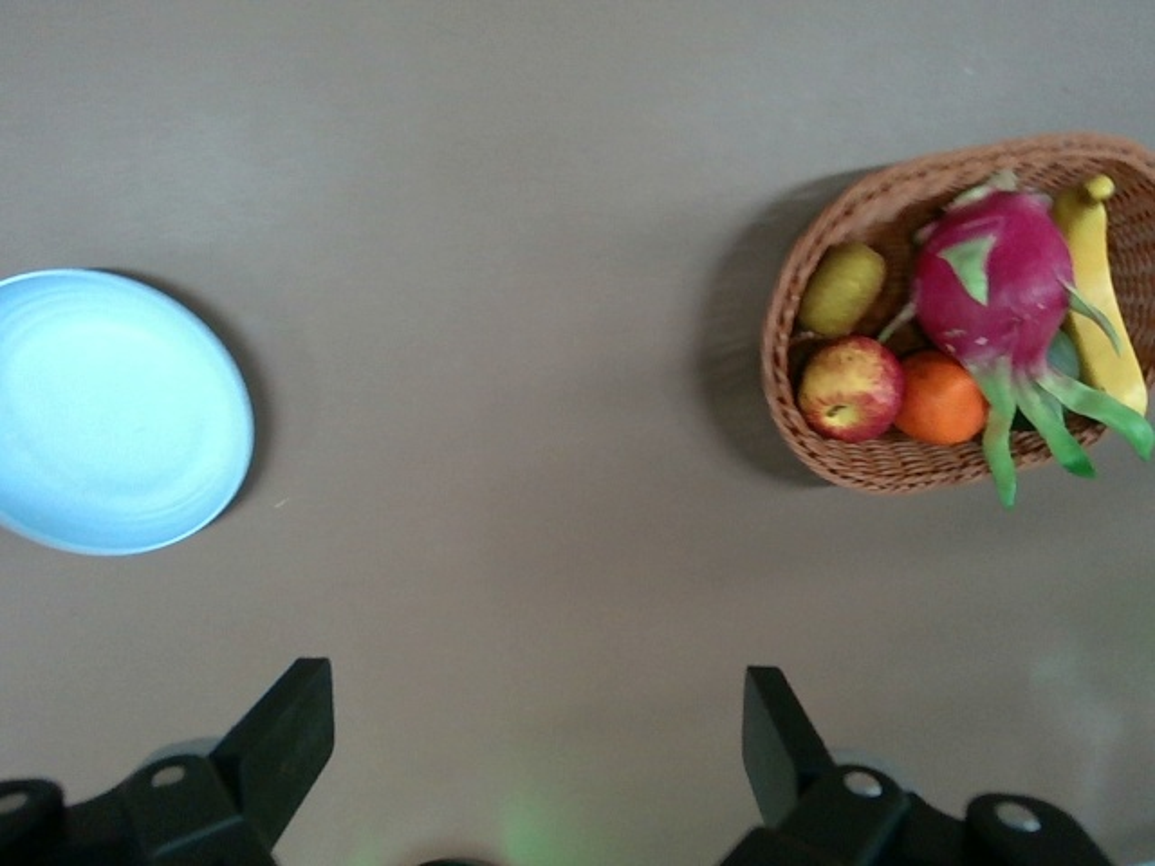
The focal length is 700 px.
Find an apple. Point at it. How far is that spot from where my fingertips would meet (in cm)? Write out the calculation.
Where the fingertips would meet: at (539, 705), depth ≈ 16.4 cm
Apple: at (852, 379), depth ≈ 48.3 cm
Ahead = object depth − fingertip depth = 48.3 − 16.4 = 31.9 cm
Right of the fingertips ≈ 19.7 cm
Down from the fingertips ≈ -10.5 cm
Total distance = √(ahead² + right² + down²) = √(31.9² + 19.7² + (-10.5)²) = 38.9 cm
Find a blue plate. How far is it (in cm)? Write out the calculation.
Position in the image: (127, 410)
Edges: (127, 280), (127, 552)
Apparent span = 552 − 280 = 272 px
True span ≈ 19.4 cm
Distance from the camera = focal length × true span / apparent span = 700 × 19.4 / 272 = 49.9 cm
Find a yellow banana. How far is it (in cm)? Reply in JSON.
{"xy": [1112, 370], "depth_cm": 52.4}
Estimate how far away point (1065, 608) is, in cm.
68.5
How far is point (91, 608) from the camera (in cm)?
53.5
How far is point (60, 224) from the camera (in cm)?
45.0
